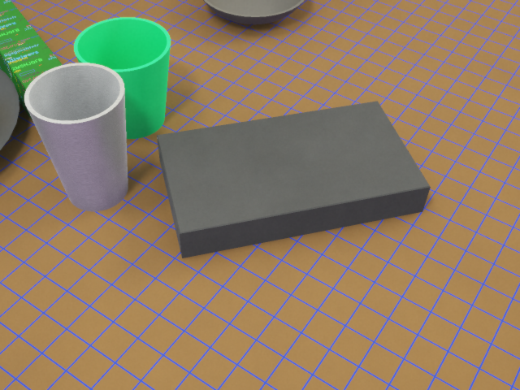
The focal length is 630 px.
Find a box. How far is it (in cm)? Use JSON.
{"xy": [287, 177], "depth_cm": 49.0}
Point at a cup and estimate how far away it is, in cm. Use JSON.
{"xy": [85, 141], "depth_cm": 43.8}
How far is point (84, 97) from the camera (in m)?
0.48
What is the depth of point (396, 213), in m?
0.50
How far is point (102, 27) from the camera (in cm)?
54.1
